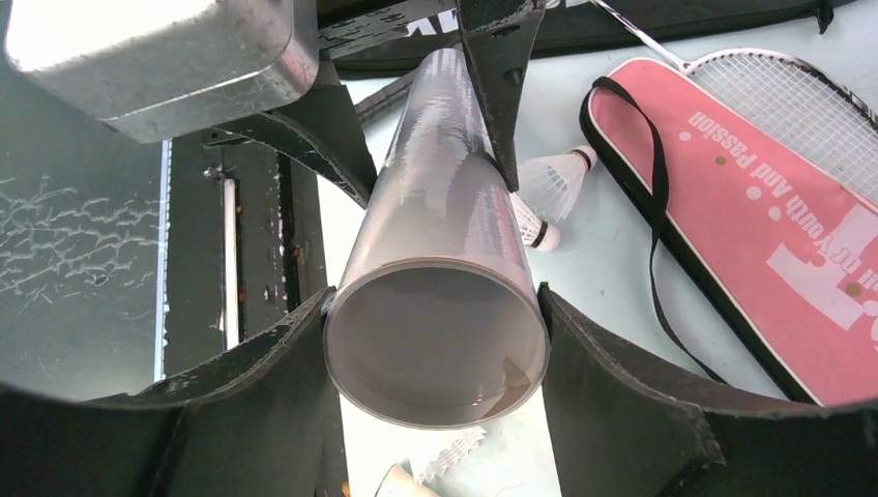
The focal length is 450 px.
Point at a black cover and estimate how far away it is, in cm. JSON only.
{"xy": [577, 30], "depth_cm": 49.5}
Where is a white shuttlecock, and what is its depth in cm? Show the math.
Location: (550, 175)
Edges: (552, 155), (568, 213)
Apparent span = √((568 - 552)² + (213 - 155)²) = 60 px
Real span ≈ 5.5 cm
Distance from the camera = focal length × real span / apparent span = 450 × 5.5 / 60 = 41.2 cm
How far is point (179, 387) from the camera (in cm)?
7.2
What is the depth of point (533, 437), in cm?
36.7
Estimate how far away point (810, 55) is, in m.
0.465
